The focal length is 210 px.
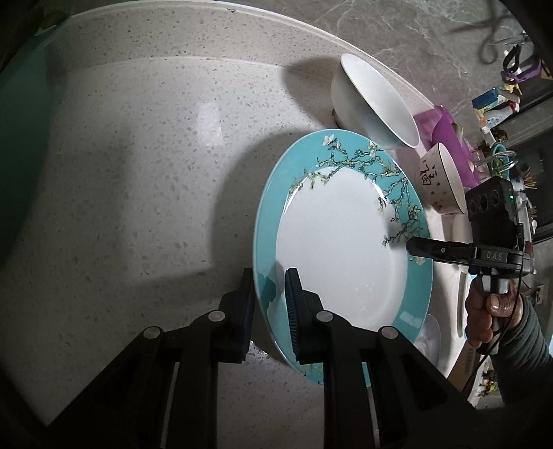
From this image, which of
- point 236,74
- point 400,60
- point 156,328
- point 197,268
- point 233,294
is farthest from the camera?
point 400,60

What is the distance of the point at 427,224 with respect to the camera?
187 millimetres

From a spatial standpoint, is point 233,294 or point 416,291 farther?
point 416,291

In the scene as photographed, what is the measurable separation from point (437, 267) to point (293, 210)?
0.251 meters

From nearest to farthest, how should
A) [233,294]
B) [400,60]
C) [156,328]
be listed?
1. [156,328]
2. [233,294]
3. [400,60]

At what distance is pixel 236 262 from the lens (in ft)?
0.408

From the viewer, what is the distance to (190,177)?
123 mm

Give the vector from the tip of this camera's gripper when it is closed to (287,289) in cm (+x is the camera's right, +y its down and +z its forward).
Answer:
(0.9, -0.1, -2.5)

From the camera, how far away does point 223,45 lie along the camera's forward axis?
0.458 ft

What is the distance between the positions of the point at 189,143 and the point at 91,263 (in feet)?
0.315

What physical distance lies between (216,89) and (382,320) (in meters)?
0.245

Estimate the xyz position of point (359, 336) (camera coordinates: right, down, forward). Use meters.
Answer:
(0.035, 0.044, 0.071)

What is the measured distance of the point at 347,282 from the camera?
0.155m

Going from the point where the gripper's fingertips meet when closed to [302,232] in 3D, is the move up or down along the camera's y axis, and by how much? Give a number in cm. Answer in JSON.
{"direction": "up", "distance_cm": 2.9}

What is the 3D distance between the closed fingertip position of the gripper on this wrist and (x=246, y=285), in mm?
32

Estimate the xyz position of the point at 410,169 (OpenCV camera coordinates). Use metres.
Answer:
(0.210, -0.082, 0.267)

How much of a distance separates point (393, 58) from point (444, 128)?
0.836 ft

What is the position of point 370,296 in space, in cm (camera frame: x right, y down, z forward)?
(8.6, 6.2, 16.3)

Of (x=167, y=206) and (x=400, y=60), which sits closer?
(x=167, y=206)

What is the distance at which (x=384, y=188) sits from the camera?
0.190 metres

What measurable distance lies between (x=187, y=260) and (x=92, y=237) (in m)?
0.060

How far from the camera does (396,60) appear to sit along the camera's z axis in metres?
0.192

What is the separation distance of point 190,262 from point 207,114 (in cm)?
10.3

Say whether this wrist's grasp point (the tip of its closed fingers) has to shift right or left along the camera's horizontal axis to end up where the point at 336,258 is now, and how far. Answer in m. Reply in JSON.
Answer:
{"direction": "right", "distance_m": 0.049}

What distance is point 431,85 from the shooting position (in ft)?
0.823

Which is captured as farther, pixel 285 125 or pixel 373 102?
pixel 373 102

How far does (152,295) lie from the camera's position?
0.327 feet
